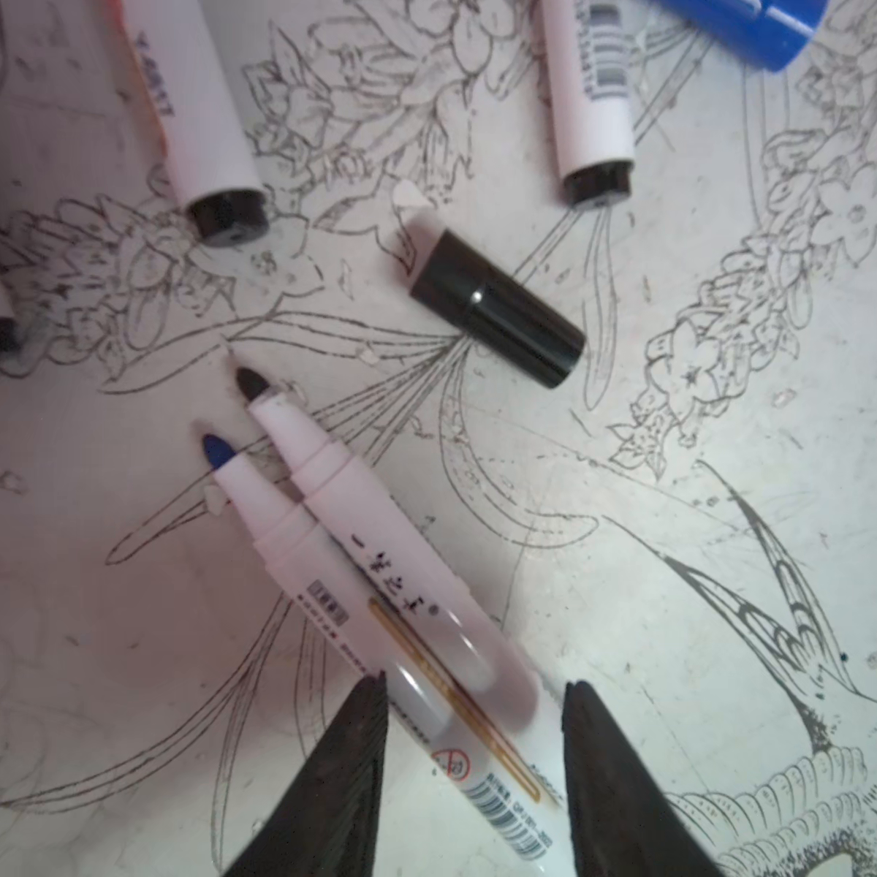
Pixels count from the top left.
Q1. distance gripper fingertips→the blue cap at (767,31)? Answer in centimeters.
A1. Looks like 13.4 cm.

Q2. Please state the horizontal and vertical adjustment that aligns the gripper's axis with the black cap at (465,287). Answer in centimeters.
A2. Go 0.2 cm left and 6.9 cm up.

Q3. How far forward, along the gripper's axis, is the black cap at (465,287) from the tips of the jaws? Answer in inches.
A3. About 1.2 in along the axis.

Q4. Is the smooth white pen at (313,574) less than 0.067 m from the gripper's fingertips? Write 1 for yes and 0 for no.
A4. 1

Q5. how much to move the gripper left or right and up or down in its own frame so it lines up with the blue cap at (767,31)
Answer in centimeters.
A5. The gripper should go 5.6 cm right and 10.9 cm up.

